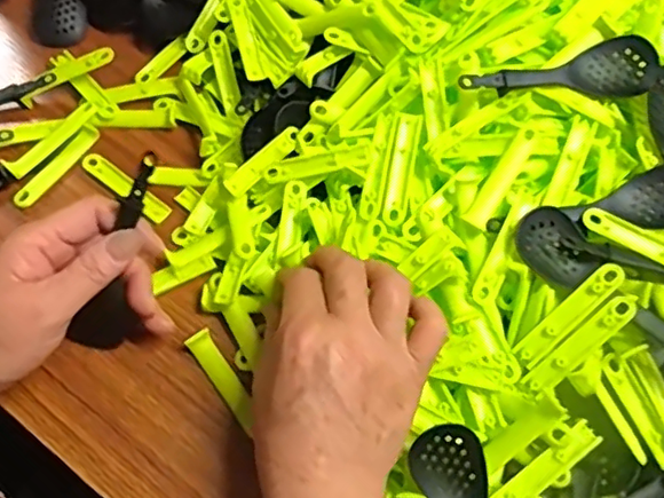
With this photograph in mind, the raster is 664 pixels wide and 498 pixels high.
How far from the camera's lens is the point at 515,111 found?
420 mm

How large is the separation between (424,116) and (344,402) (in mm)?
202

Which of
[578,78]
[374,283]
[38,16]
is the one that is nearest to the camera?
[374,283]

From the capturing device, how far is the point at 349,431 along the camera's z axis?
0.328m

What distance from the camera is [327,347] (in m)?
0.333

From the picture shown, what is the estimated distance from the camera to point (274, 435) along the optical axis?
0.330 metres

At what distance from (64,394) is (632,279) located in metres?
0.353

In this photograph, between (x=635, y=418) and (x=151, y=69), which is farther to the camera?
(x=151, y=69)

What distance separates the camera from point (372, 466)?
0.334m

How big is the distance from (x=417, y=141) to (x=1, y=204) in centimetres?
29.4

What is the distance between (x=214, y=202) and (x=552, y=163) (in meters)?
0.224

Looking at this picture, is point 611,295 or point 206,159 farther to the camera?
point 206,159

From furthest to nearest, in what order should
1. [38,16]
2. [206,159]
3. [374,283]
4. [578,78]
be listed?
1. [38,16]
2. [206,159]
3. [578,78]
4. [374,283]

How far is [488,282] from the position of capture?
0.383 m

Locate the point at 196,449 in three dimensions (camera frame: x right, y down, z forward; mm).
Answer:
(-82, 120, 392)

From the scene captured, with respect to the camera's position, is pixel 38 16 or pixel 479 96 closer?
pixel 479 96

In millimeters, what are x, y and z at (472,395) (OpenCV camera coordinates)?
(80, 84, 376)

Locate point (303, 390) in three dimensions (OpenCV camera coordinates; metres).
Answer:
(-0.014, 0.071, 0.328)

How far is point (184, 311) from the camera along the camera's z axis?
0.424m

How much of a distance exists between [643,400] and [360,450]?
0.174 meters

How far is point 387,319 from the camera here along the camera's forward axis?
0.351 meters

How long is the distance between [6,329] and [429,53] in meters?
0.312

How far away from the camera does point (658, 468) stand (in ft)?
1.215
